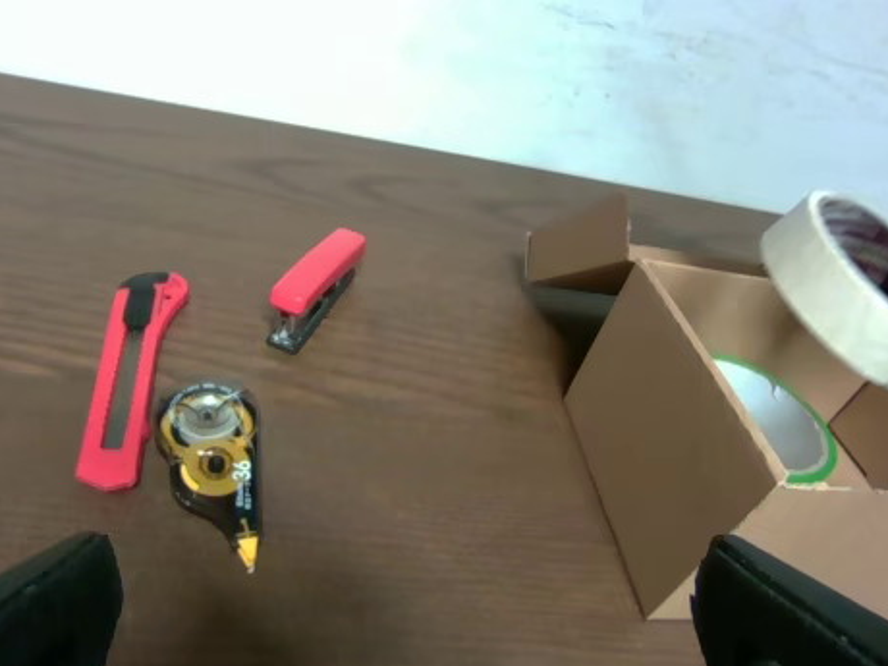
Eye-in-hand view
Told to pick the object farther left in the photo, which should the robot choose: the red cutter at (151, 298) or the white roll at (832, 248)?
the red cutter
If a plan requires the white roll at (832, 248) to be left of the gripper in the camera view, is that requirement met?
no
If the left half of the photo were blacked out, could you still see the red cutter at (151, 298)?
no
